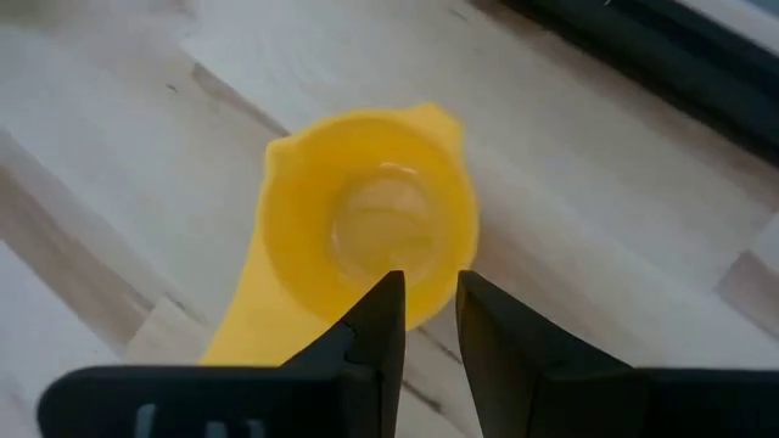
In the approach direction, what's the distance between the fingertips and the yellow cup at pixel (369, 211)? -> 1.9 inches.
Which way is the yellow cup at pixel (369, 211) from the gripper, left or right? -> Left.
